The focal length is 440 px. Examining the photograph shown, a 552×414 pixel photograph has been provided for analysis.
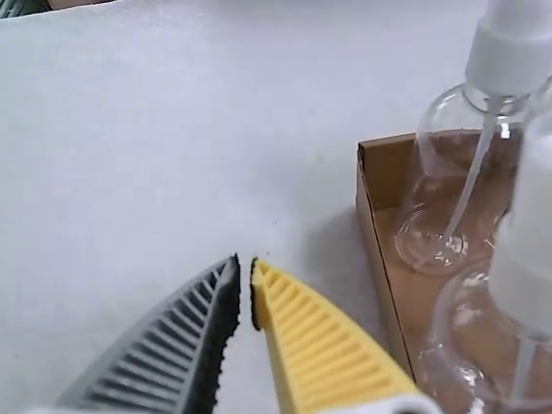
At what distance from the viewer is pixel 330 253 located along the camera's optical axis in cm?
23.5

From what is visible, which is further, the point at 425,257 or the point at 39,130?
the point at 39,130

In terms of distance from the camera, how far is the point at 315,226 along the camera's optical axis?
9.71 inches

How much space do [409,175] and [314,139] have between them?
90mm

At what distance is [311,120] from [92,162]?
0.492 ft

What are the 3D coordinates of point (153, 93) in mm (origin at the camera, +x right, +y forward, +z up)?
(-92, 333, 86)

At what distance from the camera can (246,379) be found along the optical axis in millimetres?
203

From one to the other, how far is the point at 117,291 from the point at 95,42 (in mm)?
251

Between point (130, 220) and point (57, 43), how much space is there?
0.738 feet

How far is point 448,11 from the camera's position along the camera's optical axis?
35.3cm

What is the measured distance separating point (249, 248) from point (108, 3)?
0.317m

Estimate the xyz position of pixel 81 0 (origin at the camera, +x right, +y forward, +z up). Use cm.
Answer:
(-42.5, 96.2, 45.1)

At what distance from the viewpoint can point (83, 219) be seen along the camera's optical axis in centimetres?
26.8

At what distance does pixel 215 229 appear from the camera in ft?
0.830

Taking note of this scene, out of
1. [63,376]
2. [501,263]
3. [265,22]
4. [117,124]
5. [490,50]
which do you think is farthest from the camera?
[265,22]

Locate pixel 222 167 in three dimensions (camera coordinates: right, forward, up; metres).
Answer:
(-0.034, 0.281, 0.025)

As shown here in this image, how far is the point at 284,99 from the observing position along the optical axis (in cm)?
31.3

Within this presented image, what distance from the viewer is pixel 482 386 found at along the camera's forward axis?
18.9 centimetres

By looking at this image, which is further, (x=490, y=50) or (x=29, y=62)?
(x=29, y=62)

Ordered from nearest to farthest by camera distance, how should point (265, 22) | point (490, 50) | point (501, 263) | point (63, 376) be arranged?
1. point (501, 263)
2. point (490, 50)
3. point (63, 376)
4. point (265, 22)

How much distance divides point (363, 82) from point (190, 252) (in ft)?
0.565

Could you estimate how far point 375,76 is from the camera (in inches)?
12.42

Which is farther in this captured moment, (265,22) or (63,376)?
(265,22)
